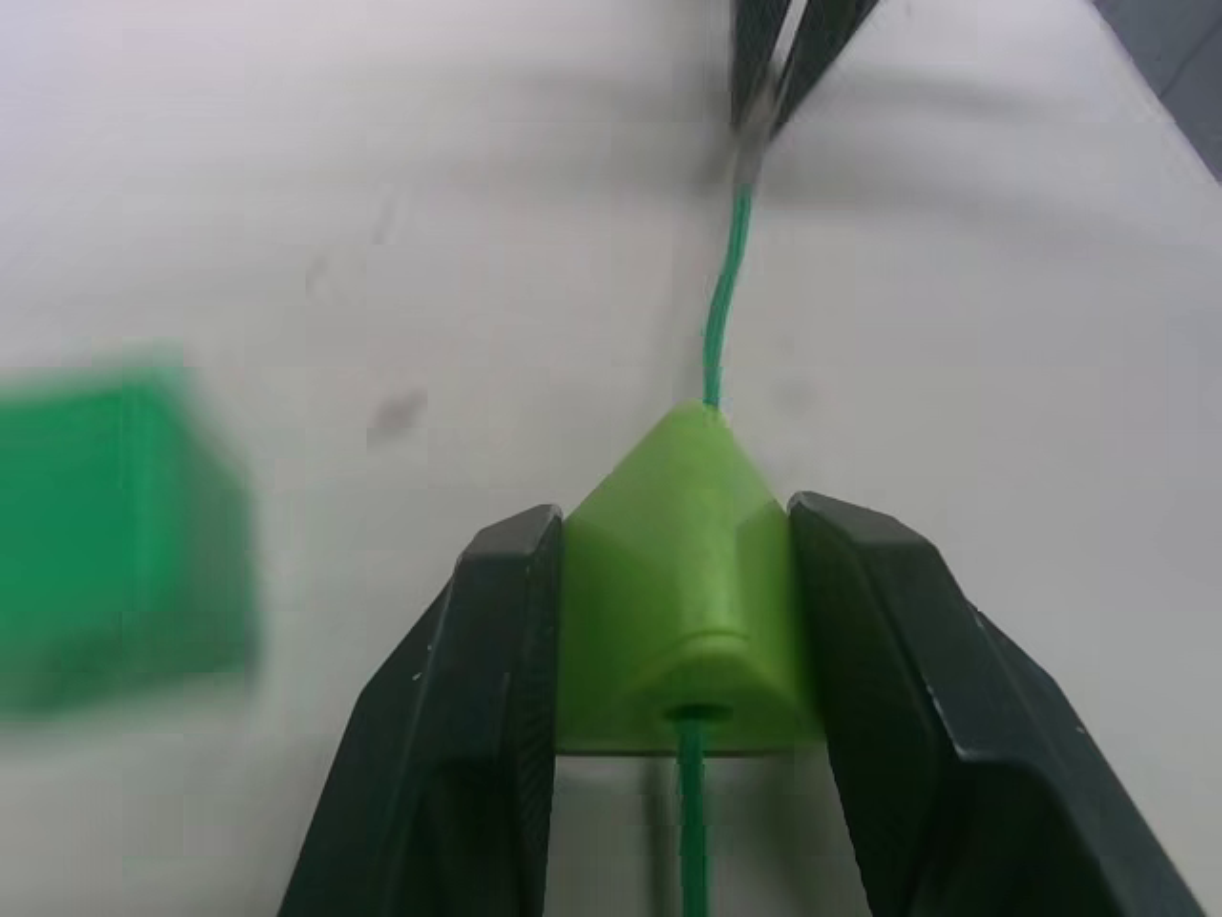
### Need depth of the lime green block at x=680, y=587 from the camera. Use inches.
It's roughly 2.9 inches from the lens.

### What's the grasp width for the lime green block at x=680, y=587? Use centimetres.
My estimate is 2.6 centimetres.

